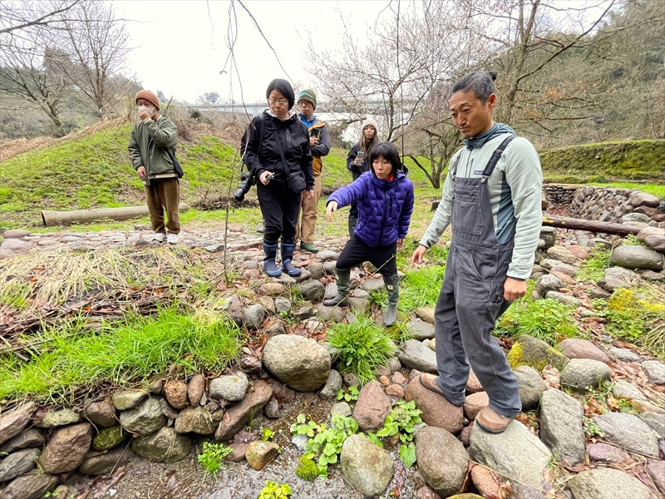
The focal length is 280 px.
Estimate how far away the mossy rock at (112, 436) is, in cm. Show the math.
Edges: (93, 448), (122, 428)
Physical size ≈ 22.8 cm
Apparent size = √((122 - 93)² + (448 - 428)²) = 35 px
Distance from the camera = focal length × physical size / apparent size = 280 × 22.8 / 35 = 182.4 cm
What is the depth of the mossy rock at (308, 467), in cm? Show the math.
Edges: (306, 454), (306, 480)
Physical size ≈ 17.0 cm
Apparent size = 480 - 454 = 26 px
Distance from the camera = focal length × physical size / apparent size = 280 × 17.0 / 26 = 183.1 cm
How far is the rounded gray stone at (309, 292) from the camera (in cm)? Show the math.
Edges: (298, 289), (324, 289)
Physical size ≈ 28.7 cm
Apparent size = 324 - 298 = 26 px
Distance from the camera = focal length × physical size / apparent size = 280 × 28.7 / 26 = 309.1 cm
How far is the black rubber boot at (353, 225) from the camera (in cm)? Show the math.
Edges: (351, 215), (351, 237)
Physical size ≈ 29.7 cm
Apparent size = 237 - 215 = 22 px
Distance from the camera = focal length × physical size / apparent size = 280 × 29.7 / 22 = 378.0 cm
